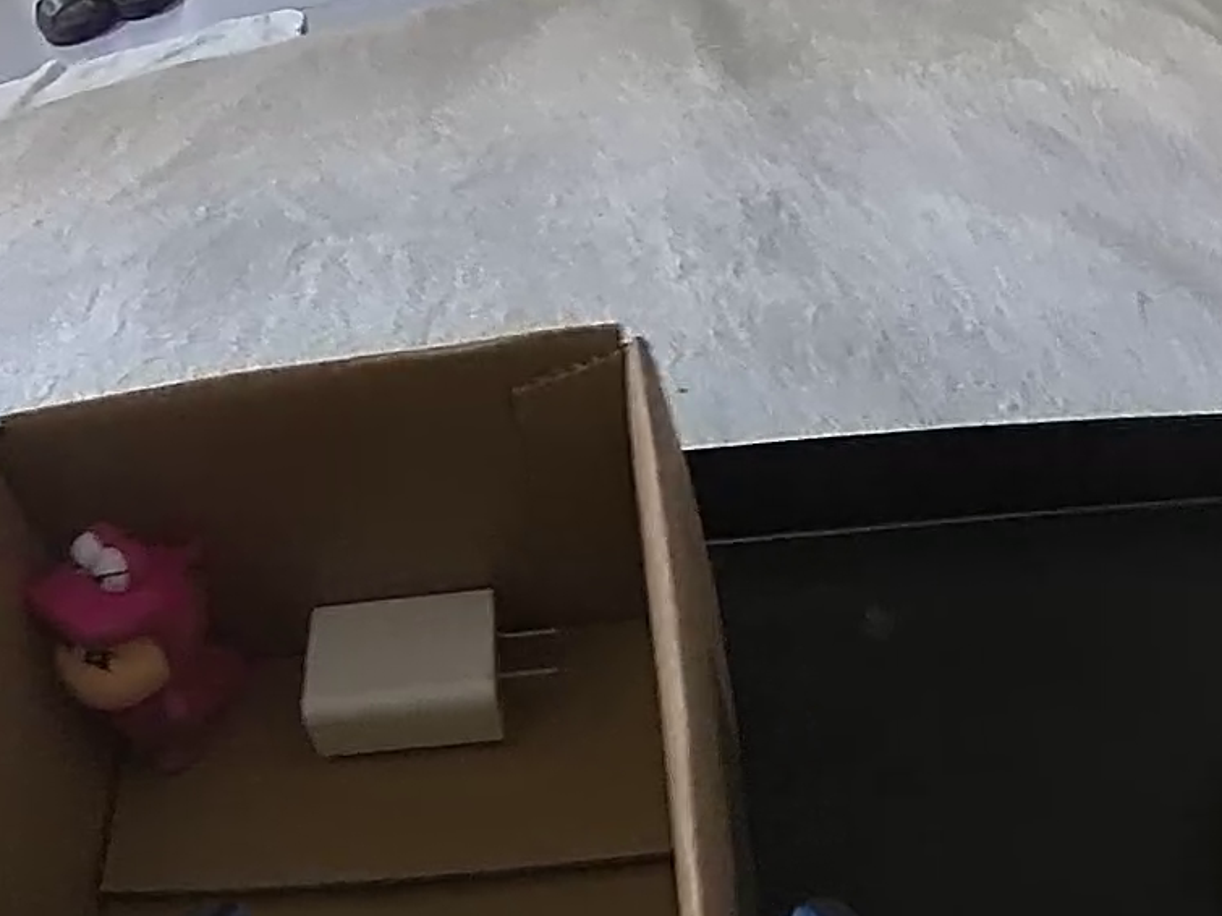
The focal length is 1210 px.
For the white charger to end up at the pink figurine, does it shift right or left?
=> Left.
quick depth q: does the open cardboard box seen at 687,688 need to go farther from the cam or closer to the cam to get to the white charger?
=> Farther.
If the pink figurine were picked up and set down at the open cardboard box seen at 687,688, which way would it have moved across the image: left or right?
=> Right.
